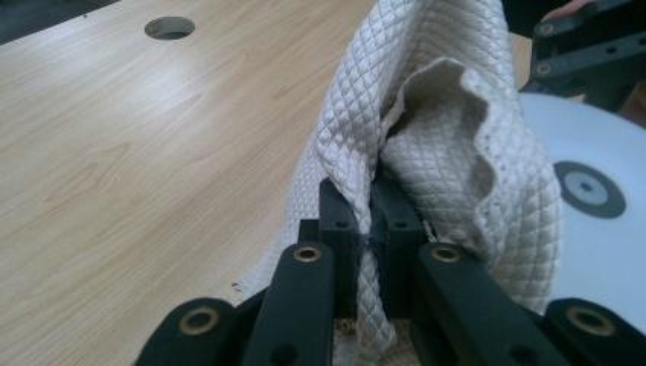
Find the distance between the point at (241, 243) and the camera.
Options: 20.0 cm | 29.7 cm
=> 20.0 cm
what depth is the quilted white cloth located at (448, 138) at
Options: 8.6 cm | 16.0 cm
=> 8.6 cm
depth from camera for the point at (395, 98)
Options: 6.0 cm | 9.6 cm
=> 9.6 cm
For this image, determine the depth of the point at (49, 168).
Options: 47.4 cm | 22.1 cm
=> 22.1 cm
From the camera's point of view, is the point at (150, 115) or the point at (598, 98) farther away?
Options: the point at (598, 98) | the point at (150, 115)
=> the point at (150, 115)
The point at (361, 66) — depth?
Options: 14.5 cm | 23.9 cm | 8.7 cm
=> 8.7 cm
